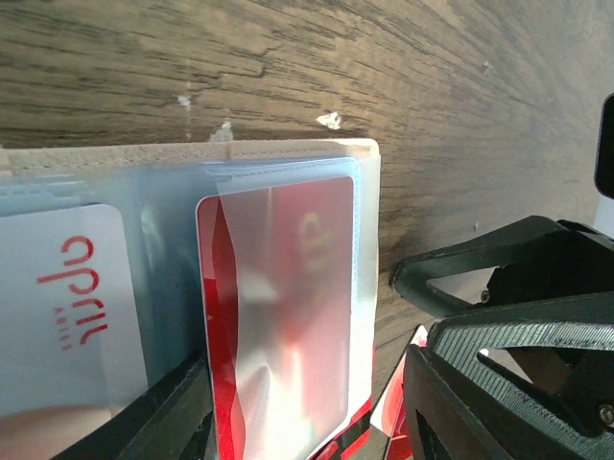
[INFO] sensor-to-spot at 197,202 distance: 8 cm.
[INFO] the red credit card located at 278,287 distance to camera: 10 cm.
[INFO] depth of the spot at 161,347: 8 cm.
